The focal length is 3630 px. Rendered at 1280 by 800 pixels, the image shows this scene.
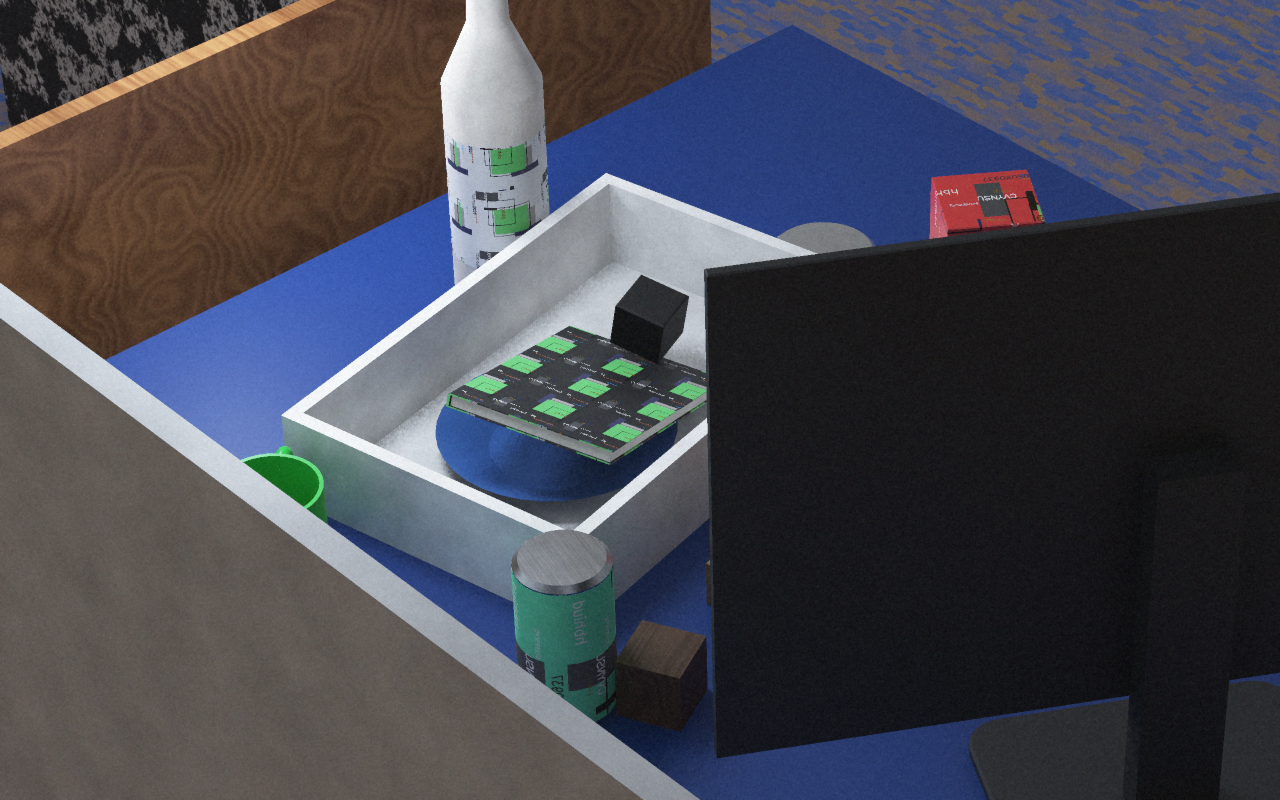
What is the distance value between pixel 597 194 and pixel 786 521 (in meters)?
0.699

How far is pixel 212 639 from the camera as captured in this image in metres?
2.065

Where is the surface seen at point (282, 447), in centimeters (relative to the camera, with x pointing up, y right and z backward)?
(-3.3, -25.0, -253.9)

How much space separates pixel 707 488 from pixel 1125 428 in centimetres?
48.1

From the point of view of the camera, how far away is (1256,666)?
7.460ft

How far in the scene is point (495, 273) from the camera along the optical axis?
8.868 feet

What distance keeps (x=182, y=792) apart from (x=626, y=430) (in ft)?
1.611

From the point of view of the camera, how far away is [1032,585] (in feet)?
7.213

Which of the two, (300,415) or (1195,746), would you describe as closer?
(1195,746)

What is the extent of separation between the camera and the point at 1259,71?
4683 millimetres

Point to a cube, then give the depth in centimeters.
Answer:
(649, 319), 264.7 centimeters

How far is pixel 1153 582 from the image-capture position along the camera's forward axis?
7.153 ft

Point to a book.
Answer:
(584, 395)

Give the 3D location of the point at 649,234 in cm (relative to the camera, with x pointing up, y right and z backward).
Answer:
(12.7, 0.7, -279.1)

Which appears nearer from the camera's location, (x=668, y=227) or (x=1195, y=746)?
(x=1195, y=746)

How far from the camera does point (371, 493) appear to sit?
254.1 centimetres

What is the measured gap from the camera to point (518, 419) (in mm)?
2532

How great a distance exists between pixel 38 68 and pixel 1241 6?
1582mm

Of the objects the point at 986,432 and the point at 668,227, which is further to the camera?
the point at 668,227
